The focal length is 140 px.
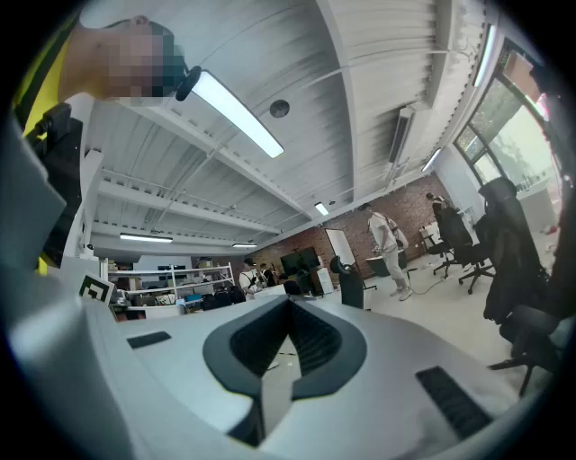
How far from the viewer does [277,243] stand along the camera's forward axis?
5.696 metres

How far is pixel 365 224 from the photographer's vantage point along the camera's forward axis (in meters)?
4.432

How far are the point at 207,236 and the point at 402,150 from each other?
578.6cm

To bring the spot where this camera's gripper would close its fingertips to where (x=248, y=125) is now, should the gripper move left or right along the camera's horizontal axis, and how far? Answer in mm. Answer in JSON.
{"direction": "left", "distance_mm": 374}

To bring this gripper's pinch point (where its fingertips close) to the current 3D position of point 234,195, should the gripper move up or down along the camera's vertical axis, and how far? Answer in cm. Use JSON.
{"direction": "up", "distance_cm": 70.0}

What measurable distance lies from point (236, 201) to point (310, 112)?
7.362 feet

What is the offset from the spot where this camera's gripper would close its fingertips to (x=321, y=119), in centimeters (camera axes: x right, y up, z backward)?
(46.0, 158.0, -149.7)

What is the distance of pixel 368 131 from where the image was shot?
6.407 feet

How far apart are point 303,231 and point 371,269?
2843 millimetres

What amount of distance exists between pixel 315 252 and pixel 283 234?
64.43 inches

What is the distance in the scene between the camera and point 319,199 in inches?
163.96

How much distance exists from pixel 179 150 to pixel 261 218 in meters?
2.971

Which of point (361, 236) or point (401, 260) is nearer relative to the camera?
point (401, 260)

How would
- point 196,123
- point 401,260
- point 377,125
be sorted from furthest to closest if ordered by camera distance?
point 401,260, point 377,125, point 196,123

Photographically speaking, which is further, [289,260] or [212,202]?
[289,260]

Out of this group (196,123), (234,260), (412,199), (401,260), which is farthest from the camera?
(234,260)

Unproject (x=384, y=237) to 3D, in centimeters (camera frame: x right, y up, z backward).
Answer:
(170.0, -19.7, -214.5)

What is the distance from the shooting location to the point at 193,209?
243.3 centimetres

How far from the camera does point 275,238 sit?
568.6cm

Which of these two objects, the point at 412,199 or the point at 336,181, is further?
the point at 412,199

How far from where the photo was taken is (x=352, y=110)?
1.329 meters

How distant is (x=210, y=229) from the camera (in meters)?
3.690

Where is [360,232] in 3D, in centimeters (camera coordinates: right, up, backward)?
(249.5, -19.6, -448.3)

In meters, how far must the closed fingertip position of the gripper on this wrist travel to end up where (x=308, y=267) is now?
4.679

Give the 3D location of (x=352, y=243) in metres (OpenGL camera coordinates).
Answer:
(2.217, -0.612, -4.547)

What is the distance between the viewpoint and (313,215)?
5078 mm

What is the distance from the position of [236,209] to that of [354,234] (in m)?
3.914
